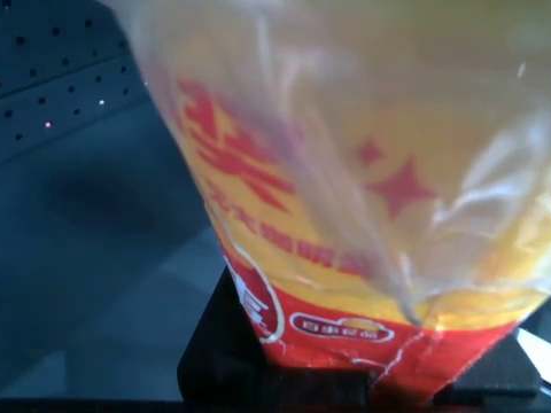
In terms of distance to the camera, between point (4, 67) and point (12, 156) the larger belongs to point (12, 156).
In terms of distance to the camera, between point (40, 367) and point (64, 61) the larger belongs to point (64, 61).
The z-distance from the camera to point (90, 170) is 33.3 cm.
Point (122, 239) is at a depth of 30.0 cm.
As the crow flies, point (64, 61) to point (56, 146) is 7.2 cm.
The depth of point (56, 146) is 34.0 cm.
